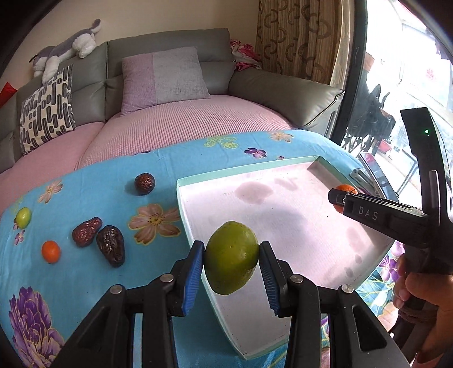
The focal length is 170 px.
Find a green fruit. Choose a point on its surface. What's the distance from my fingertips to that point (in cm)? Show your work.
Where the fingertips would meet: pixel (229, 244), depth: about 13.1 cm
Green fruit: pixel (232, 252), depth: about 10.5 cm
Ahead = object depth - fingertip depth = 10.5 - 13.1 = -2.6 cm
Right of the fingertips: about 0.2 cm
Down from the fingertips: about -0.2 cm
Total distance = sqrt(ahead^2 + right^2 + down^2) = sqrt((-2.6)^2 + 0.2^2 + (-0.2)^2) = 2.6 cm
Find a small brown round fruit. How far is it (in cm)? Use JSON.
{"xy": [145, 182], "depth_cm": 24.7}
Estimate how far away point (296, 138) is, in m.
0.448
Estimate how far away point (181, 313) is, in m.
0.060
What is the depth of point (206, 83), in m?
0.786
